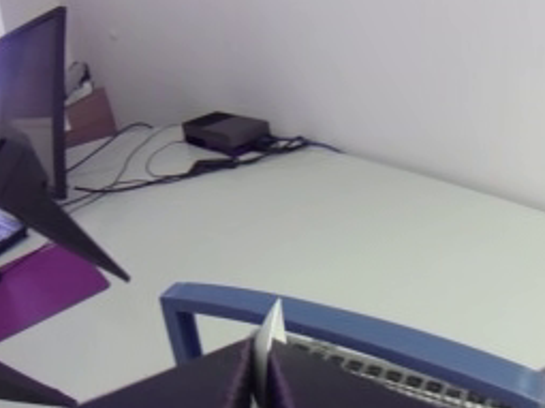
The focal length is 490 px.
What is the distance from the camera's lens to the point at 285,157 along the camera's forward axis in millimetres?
1061

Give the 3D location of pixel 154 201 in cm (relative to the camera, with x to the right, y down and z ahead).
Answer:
(-23.3, -0.5, 94.9)

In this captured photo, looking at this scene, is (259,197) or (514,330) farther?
(259,197)

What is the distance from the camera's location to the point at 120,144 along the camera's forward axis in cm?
139.6

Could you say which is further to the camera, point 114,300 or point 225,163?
point 225,163

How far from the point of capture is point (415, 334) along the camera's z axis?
0.644 feet

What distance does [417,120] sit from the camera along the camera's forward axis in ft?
2.75

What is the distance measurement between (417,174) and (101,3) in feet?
5.26

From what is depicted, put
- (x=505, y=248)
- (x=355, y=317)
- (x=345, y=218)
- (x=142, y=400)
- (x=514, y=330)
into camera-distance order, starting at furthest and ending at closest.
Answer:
(x=345, y=218) → (x=505, y=248) → (x=514, y=330) → (x=355, y=317) → (x=142, y=400)

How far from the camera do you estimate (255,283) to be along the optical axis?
640mm

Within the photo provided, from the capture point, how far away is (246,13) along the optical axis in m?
1.11

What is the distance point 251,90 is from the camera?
4.030ft

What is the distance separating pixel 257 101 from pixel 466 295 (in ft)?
2.71

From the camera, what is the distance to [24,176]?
8.91 inches

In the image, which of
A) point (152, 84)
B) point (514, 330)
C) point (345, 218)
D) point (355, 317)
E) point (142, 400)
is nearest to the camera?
point (142, 400)

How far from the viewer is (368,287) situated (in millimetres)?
588

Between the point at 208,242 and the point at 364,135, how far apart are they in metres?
0.40

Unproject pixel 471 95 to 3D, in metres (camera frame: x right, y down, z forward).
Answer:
(0.320, -0.178, 0.725)

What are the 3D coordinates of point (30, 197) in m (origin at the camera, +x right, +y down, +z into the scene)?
(-0.124, -0.004, 0.228)

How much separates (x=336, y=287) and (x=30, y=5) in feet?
8.06

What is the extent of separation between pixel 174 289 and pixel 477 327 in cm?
36.1

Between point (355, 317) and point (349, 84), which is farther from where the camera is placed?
point (349, 84)

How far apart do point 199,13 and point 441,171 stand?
2.687 feet
